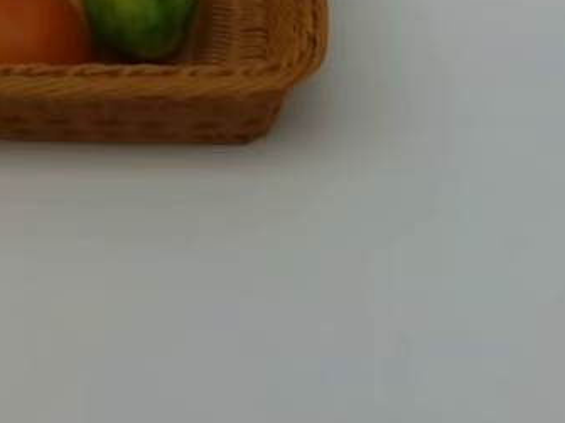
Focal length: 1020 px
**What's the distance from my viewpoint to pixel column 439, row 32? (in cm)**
61.5

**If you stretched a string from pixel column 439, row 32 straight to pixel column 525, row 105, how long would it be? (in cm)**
7.7

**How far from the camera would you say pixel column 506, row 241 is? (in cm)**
50.1

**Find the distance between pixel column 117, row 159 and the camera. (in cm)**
53.8

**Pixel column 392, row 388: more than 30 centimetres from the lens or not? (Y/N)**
Y

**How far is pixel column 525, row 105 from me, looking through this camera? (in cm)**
57.1

